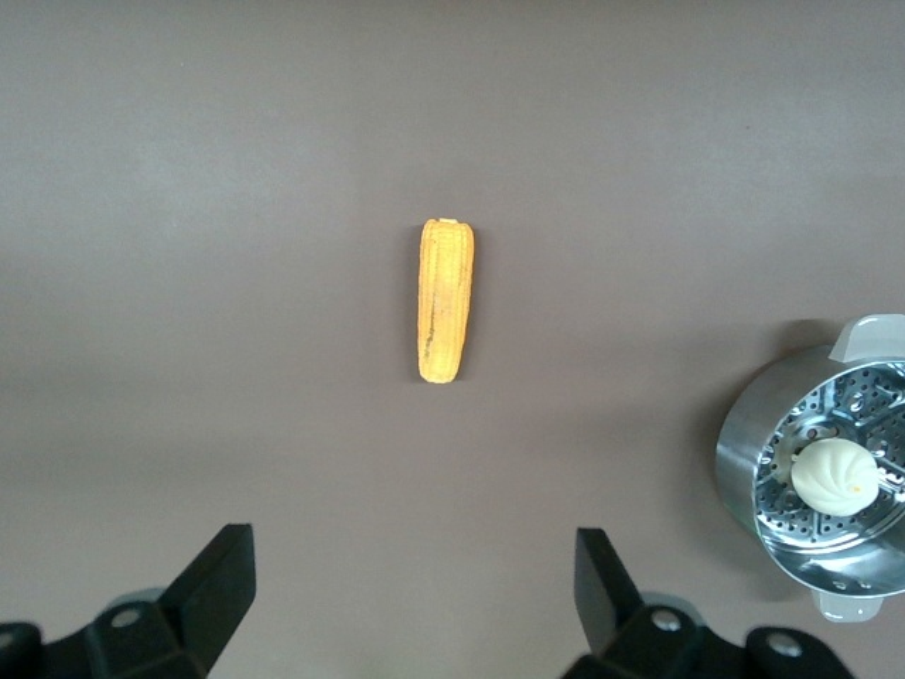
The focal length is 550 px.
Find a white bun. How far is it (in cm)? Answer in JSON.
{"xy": [835, 474], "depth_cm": 53.8}
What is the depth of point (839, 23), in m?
0.503
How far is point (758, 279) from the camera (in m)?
0.546
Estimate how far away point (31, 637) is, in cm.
13.5
